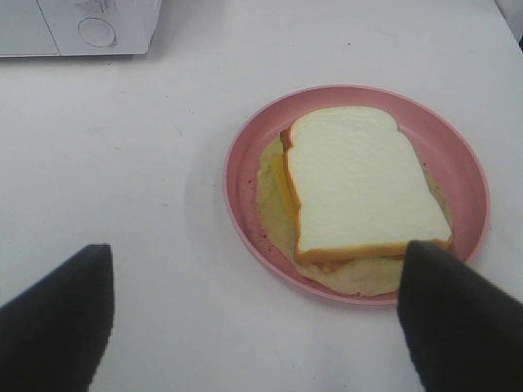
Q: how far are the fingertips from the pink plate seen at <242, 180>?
It's 30.0cm.
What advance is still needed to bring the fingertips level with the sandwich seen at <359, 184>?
Roughly 22.5cm ahead of the tips.
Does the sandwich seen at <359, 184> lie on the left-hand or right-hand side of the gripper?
right
